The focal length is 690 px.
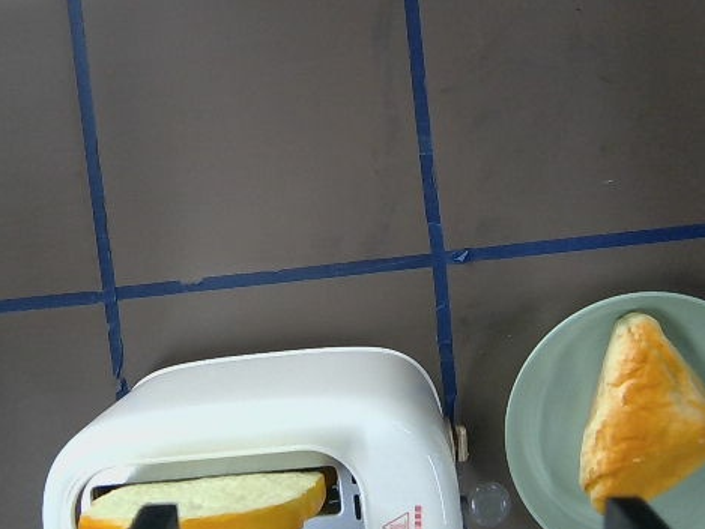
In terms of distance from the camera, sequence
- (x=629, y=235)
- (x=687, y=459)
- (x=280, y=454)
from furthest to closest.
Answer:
(x=629, y=235) > (x=687, y=459) > (x=280, y=454)

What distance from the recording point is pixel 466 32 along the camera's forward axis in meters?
0.493

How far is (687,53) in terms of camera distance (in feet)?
1.603

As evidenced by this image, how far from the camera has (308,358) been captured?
19.27 inches

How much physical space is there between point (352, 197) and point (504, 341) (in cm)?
15.3

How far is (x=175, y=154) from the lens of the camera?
508 millimetres

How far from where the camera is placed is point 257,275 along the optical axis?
51.3 centimetres

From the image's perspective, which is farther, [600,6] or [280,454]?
[600,6]

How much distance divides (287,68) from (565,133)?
8.04 inches

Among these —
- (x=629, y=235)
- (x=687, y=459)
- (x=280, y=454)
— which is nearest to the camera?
(x=280, y=454)

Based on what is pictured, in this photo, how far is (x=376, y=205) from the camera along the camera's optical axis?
1.660ft

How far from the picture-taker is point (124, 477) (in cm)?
36.3

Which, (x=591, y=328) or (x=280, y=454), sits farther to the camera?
(x=591, y=328)

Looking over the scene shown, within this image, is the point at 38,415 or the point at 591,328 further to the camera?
the point at 38,415

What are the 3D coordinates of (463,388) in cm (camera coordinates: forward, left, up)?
(51.5, -8.2, -9.2)

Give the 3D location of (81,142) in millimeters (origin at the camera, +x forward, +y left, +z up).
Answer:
(509, 200, 91)

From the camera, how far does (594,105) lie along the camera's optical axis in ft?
1.621

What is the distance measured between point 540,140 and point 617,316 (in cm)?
13.6

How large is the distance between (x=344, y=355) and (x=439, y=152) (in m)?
0.161

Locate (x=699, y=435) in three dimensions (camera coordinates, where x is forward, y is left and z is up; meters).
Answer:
(0.460, -0.228, -0.112)

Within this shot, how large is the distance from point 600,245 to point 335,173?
0.648 ft

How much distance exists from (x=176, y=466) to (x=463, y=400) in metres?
0.233

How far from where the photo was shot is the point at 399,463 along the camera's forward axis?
13.94 inches
